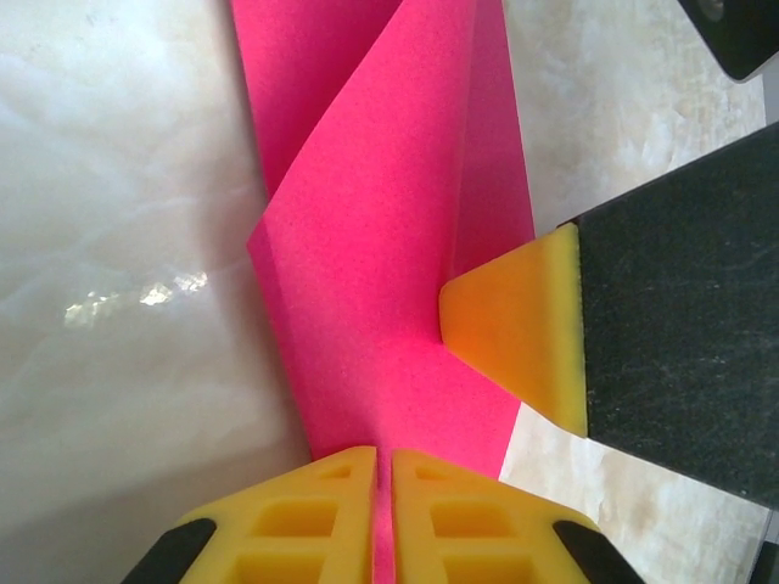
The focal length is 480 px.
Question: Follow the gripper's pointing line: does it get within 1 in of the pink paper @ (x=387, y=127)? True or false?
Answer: false

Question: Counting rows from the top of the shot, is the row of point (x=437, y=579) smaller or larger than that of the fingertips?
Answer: The row number is larger for point (x=437, y=579).

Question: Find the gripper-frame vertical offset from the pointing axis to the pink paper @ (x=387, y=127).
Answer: Go 2.3 in up.

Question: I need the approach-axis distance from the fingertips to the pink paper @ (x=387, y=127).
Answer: I'd say 1.9 in.

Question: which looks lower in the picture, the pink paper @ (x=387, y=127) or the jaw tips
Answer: The jaw tips are lower in the picture.

